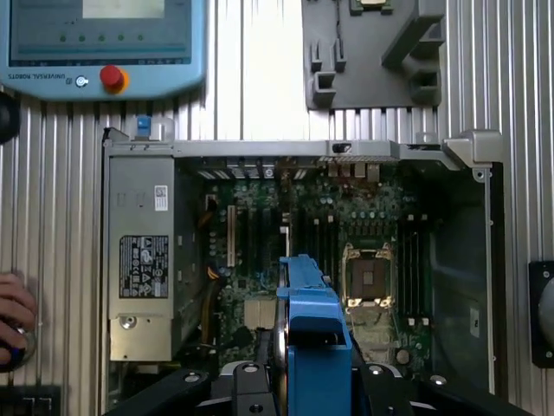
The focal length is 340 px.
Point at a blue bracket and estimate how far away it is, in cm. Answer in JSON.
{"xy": [320, 368], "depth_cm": 10.2}
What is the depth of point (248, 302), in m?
0.490
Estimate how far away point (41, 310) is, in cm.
51.8
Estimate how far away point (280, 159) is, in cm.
37.0
